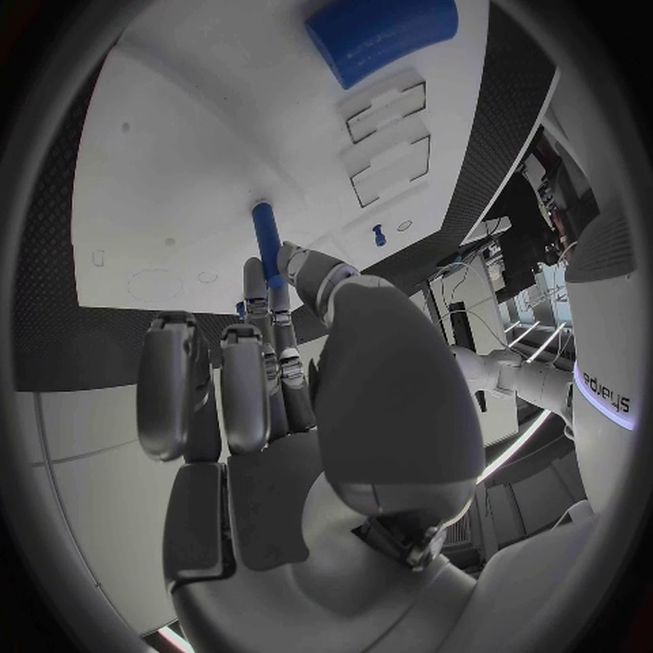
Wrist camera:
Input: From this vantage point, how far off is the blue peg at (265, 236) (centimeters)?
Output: 11.8cm.
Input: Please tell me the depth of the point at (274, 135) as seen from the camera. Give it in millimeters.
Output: Depth: 87mm.
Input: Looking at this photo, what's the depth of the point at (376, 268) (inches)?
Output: 14.8in, roughly.
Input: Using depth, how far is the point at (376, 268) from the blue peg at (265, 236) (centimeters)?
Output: It comes to 30.6cm.
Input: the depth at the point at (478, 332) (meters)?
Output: 1.104m.
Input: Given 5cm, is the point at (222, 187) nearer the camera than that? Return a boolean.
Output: false
